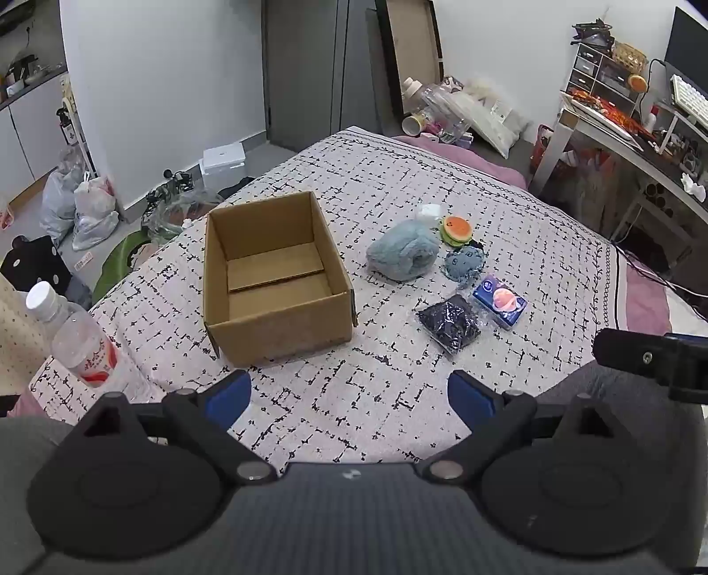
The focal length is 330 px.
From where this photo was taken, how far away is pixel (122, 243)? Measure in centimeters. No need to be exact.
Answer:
Approximately 111 centimeters.
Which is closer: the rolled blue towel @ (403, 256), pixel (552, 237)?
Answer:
The rolled blue towel @ (403, 256).
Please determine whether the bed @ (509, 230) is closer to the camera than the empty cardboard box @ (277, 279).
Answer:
Nope.
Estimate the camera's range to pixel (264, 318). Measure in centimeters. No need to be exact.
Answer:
Approximately 31 centimeters.
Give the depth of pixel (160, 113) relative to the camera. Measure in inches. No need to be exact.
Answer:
Approximately 43 inches.
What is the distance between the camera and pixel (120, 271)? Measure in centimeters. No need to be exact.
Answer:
Approximately 101 centimeters.
